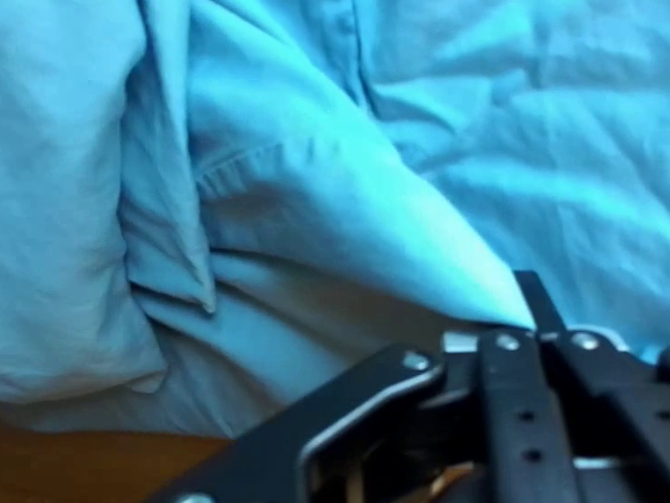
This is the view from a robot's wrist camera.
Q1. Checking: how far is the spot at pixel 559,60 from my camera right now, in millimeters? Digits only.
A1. 153

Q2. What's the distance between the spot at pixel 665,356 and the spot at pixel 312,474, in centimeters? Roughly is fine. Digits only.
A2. 7

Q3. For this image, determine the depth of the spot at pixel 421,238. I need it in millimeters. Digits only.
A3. 135

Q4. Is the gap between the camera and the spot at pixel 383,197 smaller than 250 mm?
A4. Yes

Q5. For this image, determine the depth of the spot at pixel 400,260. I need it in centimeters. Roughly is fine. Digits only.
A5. 14

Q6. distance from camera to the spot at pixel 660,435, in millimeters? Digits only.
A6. 90

